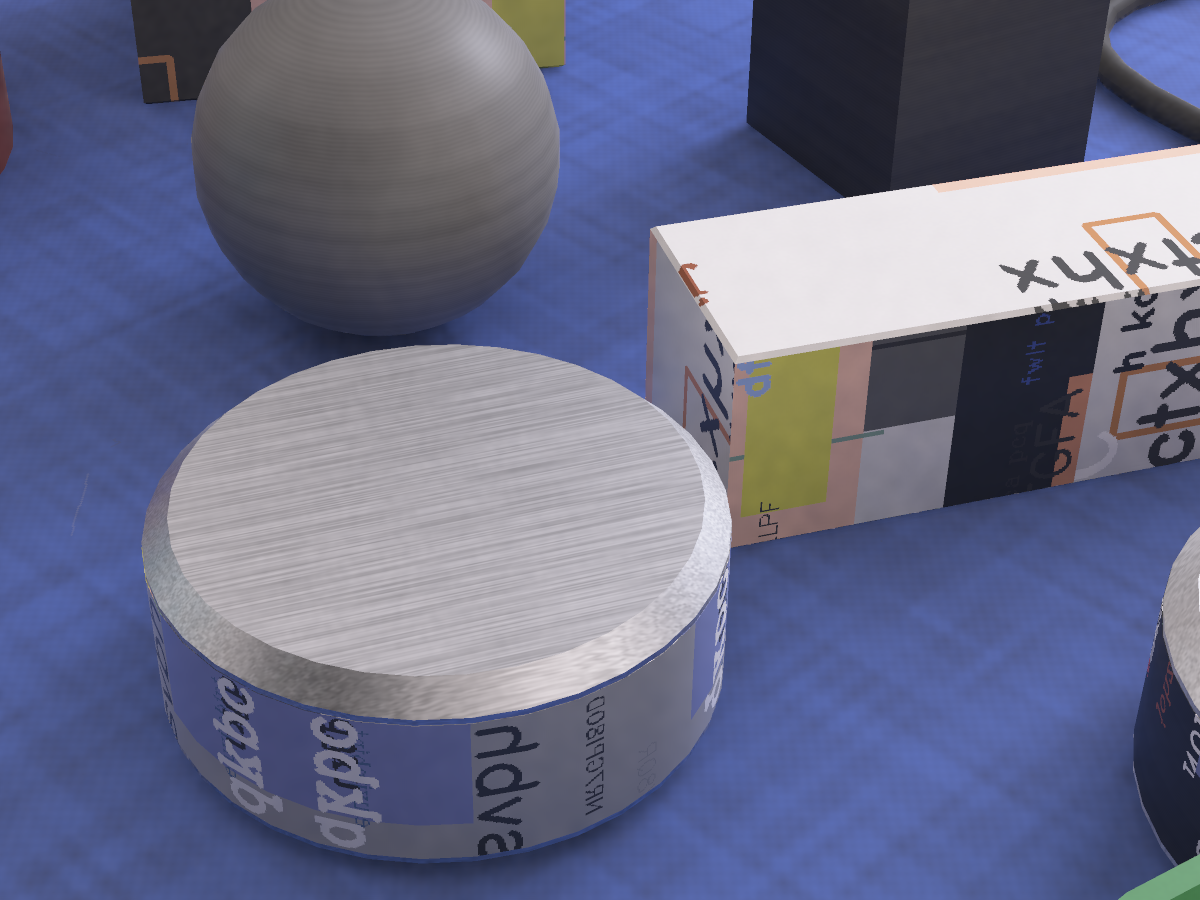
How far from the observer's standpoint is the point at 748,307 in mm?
346

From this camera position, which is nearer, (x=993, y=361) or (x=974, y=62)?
(x=993, y=361)

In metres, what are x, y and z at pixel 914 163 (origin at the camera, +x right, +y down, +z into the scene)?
(0.063, -0.057, 0.434)

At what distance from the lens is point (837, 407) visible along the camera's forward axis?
1.135ft

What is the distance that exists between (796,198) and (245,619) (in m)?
0.198

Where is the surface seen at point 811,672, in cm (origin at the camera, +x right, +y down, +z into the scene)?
(3.3, 3.4, 33.4)

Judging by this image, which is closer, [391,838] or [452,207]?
[391,838]

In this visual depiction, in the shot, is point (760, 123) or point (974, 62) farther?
point (760, 123)

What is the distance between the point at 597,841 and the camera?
30.6 centimetres

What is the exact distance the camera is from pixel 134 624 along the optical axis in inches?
13.44

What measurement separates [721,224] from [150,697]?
0.123 m

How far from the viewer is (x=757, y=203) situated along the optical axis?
448mm

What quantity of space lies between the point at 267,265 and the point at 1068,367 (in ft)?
0.452

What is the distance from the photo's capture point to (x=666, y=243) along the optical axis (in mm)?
361

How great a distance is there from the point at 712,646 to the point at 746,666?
28mm

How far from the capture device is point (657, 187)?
1.486 feet

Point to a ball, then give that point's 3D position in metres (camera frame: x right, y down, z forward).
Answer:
[375,158], at (-0.038, -0.049, 0.363)

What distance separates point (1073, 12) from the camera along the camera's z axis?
1.423ft
